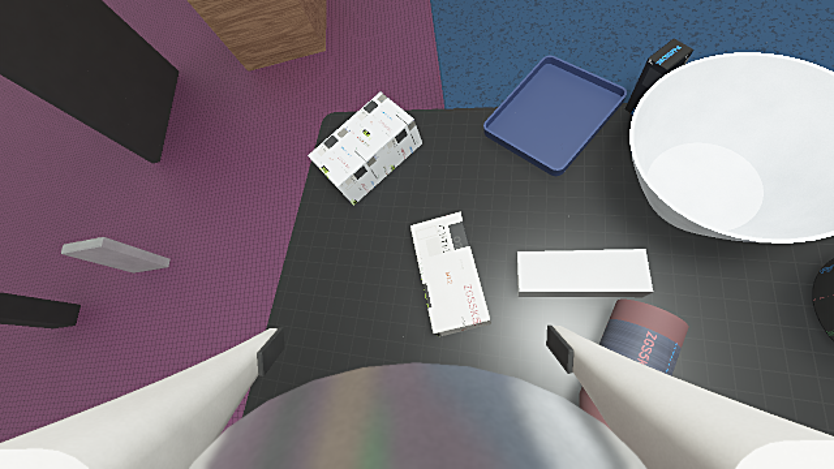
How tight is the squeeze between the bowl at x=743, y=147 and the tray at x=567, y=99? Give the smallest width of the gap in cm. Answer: ~4.1 cm
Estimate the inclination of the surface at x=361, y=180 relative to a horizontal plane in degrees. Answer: ~90 degrees
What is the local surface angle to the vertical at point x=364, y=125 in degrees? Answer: ~90 degrees
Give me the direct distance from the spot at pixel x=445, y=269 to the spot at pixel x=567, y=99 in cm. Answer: ~20.2 cm
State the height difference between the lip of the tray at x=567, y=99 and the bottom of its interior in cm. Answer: ~0.8 cm
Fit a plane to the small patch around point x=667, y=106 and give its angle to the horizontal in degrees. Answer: ~67 degrees
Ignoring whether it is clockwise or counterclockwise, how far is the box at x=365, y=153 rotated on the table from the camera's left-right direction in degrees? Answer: ~41 degrees
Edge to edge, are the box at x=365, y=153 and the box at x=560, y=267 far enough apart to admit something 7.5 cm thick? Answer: yes
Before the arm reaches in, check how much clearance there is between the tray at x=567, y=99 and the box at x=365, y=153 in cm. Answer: ~6.1 cm
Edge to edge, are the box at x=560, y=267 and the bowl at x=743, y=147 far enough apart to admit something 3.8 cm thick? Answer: no
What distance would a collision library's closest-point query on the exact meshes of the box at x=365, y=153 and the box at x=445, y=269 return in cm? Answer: ~7.0 cm
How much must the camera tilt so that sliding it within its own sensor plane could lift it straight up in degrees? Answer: ~66 degrees
